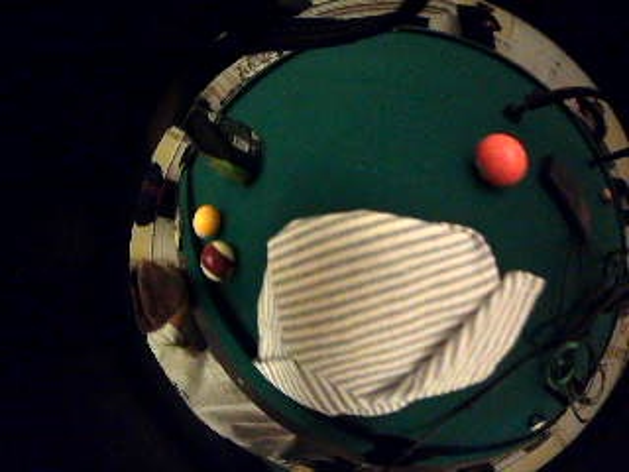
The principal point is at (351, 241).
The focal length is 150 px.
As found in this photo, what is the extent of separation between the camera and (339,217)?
137 mm

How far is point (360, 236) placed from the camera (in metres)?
0.131

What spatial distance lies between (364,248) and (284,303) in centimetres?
9.8

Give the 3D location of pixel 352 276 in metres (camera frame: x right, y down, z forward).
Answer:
(0.001, 0.031, 0.128)

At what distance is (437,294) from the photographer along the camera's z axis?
11.3 cm

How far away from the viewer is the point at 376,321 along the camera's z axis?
4.67 inches

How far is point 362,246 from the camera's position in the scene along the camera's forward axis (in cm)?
13.0

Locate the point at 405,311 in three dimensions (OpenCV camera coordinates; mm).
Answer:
(46, 60, 115)

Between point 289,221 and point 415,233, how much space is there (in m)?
0.135

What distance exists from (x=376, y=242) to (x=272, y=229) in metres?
0.128

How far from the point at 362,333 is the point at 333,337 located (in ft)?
0.093

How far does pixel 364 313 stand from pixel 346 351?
1.68 inches

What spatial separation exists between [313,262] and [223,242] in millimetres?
157

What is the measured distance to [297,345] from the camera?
127 millimetres

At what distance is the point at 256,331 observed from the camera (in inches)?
6.41

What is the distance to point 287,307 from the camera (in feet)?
0.442

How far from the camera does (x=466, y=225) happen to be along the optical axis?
4.71 inches

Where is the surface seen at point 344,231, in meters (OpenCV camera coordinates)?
(-0.006, -0.009, 0.135)
